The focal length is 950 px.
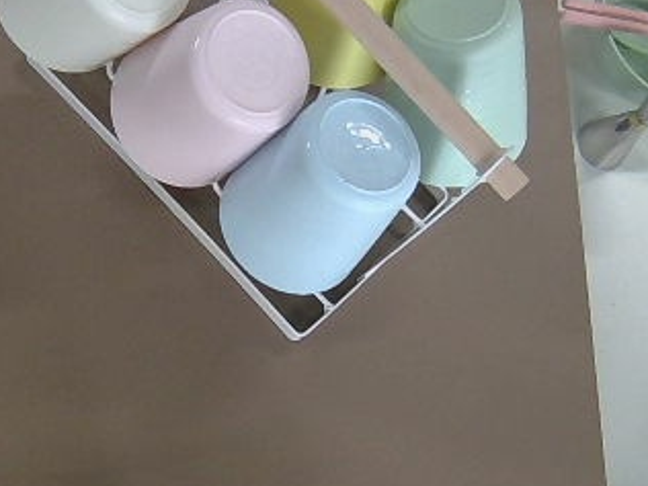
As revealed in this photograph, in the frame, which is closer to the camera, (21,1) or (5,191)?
(21,1)

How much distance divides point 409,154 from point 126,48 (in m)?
0.139

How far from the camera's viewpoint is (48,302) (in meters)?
0.515

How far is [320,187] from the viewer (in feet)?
1.346

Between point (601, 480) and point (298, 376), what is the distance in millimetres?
196

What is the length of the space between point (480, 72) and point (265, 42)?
10.1 centimetres

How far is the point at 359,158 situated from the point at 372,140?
0.036 ft

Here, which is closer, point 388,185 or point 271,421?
point 388,185

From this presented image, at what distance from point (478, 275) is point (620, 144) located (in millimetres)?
211

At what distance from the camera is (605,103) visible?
29.39 inches

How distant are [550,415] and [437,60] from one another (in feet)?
0.803

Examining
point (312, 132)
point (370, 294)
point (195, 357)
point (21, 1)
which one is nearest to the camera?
point (312, 132)

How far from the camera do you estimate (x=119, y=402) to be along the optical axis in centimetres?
51.1

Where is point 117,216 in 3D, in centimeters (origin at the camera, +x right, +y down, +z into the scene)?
(-11.7, -1.5, 53.9)

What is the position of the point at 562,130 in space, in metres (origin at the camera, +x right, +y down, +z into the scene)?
(0.152, -0.071, 0.633)

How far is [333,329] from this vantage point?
55.6 cm

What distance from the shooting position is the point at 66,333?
51.3cm

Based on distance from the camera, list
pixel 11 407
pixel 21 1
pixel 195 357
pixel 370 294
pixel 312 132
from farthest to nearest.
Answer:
1. pixel 370 294
2. pixel 195 357
3. pixel 11 407
4. pixel 21 1
5. pixel 312 132

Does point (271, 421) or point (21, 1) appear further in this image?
point (271, 421)

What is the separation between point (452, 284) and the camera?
0.584 meters

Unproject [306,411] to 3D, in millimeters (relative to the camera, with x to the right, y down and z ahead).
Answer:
(-10, 96, 538)

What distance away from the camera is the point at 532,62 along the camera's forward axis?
2.096 feet

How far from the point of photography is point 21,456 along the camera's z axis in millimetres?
489
